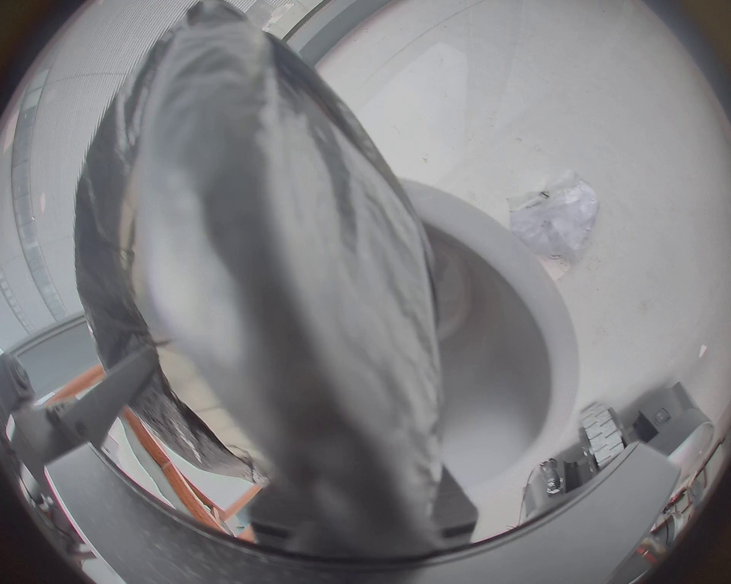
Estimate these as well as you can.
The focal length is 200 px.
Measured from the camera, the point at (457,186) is 12.5 in away.
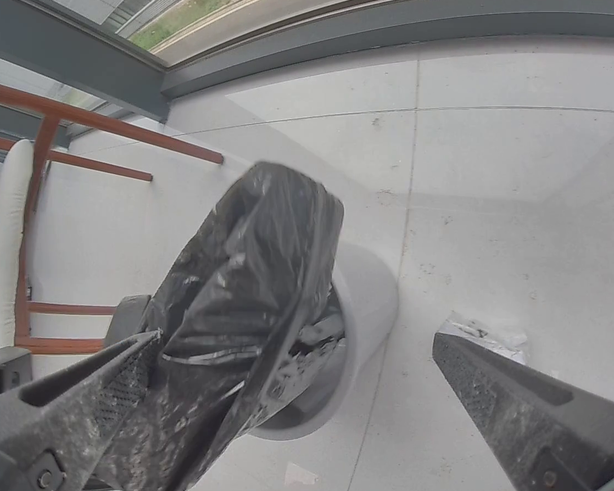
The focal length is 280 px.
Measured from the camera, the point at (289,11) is 18.9 in away.
